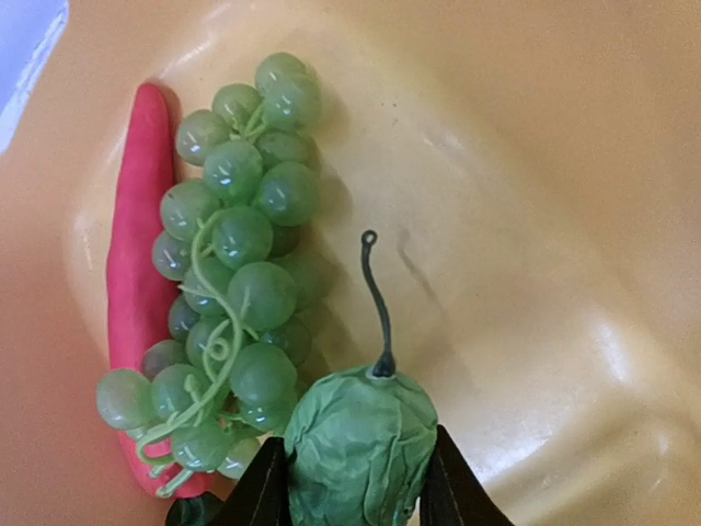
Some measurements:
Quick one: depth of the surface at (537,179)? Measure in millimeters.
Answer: 100 millimeters
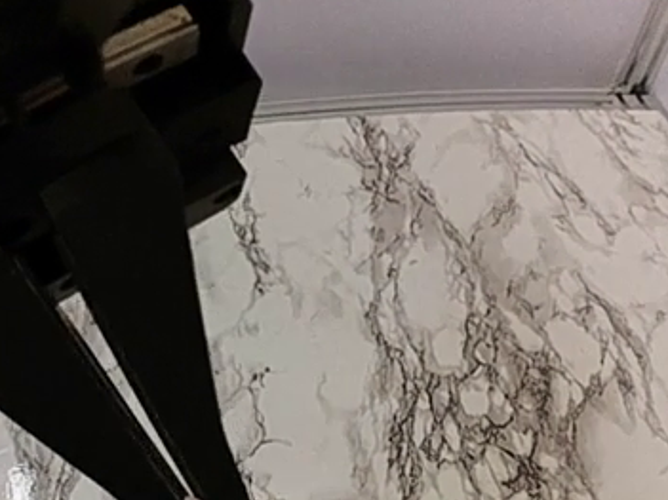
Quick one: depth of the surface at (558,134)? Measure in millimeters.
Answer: 629 millimeters
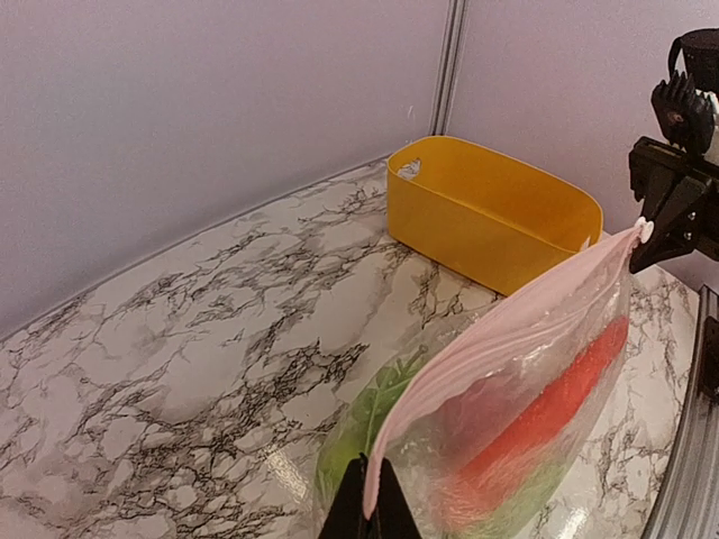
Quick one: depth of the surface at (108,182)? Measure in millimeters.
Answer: 424 millimeters
